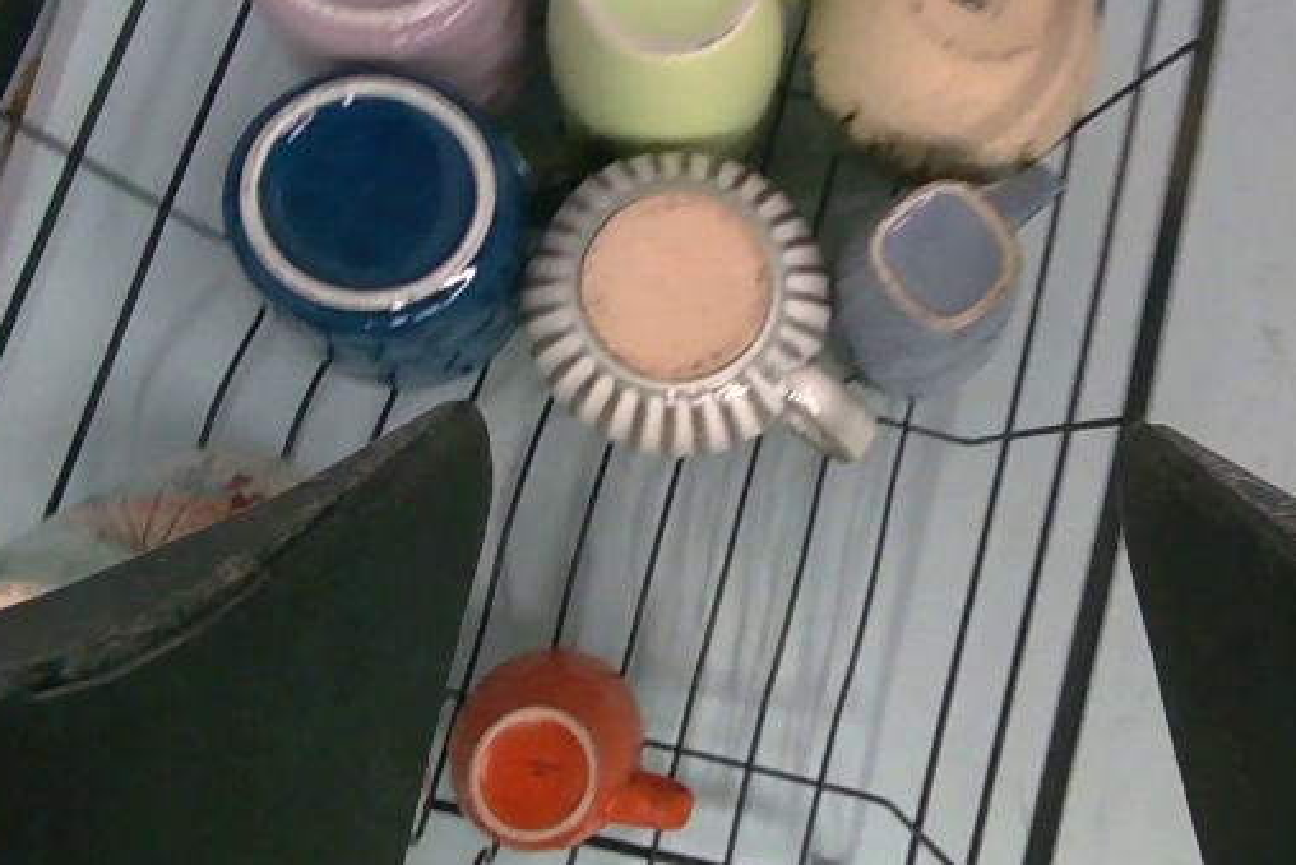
Numbering them 1 and 2 from the left in this photo, which gets number 1, the grey-blue cup at <927, 279> or the coral-painted mug at <552, 784>?
Answer: the coral-painted mug
To crop the green cup at <664, 1> out of this picture while leaving the grey-blue cup at <927, 279> in, which edge, right or left, should the crop come from?
Answer: left
If the robot collected items in top-down order as shown in the photo, which of the grey-blue cup at <927, 279> or the green cup at <664, 1> would be collected earlier?
Answer: the green cup
